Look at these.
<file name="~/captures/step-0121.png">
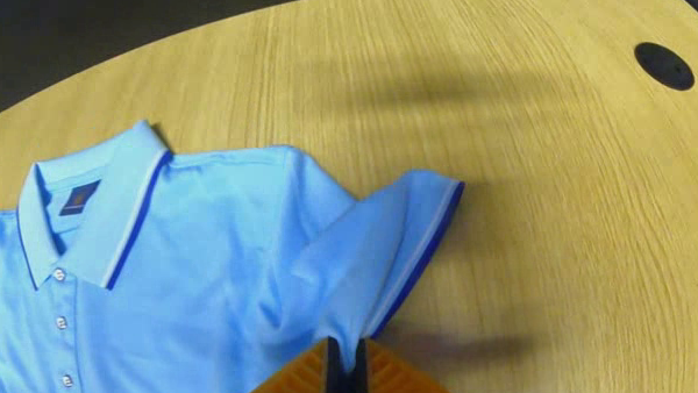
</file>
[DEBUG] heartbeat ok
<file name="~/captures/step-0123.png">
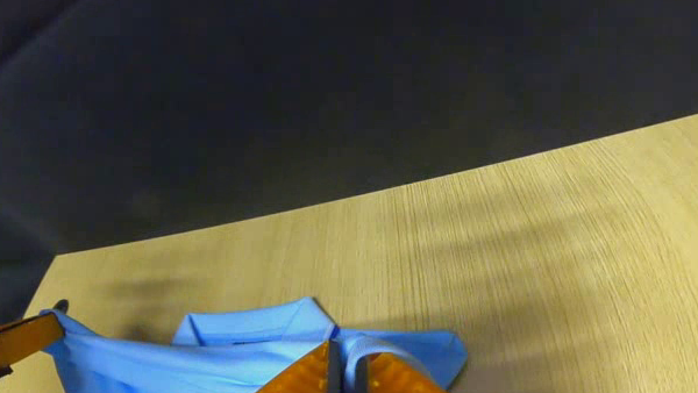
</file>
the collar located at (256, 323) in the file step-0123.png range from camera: 0.284 m
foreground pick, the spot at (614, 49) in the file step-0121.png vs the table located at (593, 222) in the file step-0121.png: the table located at (593, 222) in the file step-0121.png
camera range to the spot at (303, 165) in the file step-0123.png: 0.326 m
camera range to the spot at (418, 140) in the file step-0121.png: 0.193 m
